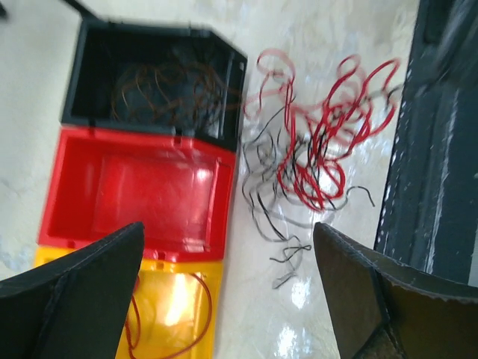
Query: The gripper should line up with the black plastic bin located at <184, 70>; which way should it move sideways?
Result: left
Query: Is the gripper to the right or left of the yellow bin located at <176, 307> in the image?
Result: right
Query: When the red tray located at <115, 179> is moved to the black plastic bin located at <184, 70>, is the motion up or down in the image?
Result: up
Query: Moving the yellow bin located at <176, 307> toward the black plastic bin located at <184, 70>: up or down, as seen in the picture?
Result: up
